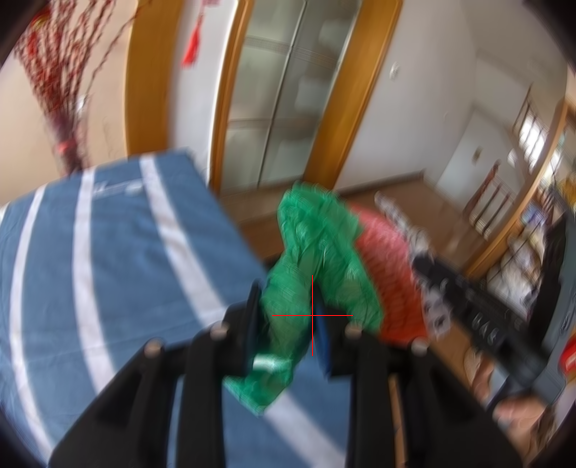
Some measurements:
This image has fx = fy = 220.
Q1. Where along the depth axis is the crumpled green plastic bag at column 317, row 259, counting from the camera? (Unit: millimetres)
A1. 118 mm.

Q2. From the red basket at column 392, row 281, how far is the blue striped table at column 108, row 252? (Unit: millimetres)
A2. 500 mm.

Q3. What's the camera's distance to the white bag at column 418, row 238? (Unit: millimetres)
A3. 175 mm.

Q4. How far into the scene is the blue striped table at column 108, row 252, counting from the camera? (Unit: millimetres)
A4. 206 mm.

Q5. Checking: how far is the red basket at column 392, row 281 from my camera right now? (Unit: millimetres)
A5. 424 mm.

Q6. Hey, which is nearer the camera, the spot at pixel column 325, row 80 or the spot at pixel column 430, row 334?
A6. The spot at pixel column 430, row 334.

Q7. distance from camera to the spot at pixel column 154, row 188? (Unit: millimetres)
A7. 311 mm.

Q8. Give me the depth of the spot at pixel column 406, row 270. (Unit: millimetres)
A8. 392 mm.

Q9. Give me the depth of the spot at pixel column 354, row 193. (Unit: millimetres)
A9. 2063 mm.

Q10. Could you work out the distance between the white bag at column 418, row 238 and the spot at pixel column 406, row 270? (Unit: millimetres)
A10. 257 mm.

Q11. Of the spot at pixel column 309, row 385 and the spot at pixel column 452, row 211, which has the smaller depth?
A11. The spot at pixel column 309, row 385.

